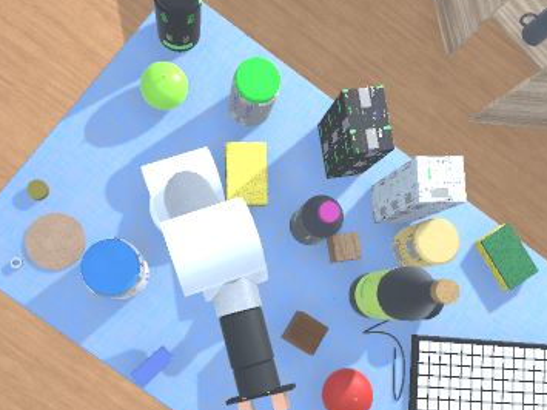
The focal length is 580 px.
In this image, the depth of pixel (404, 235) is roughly 94.1 cm.
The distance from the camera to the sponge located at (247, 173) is 94.5 cm.
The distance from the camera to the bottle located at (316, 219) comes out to 84.9 cm.
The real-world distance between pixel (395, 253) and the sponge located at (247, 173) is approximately 28.4 cm.
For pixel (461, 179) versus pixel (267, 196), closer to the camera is pixel (461, 179).
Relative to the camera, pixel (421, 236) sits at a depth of 88.6 cm.
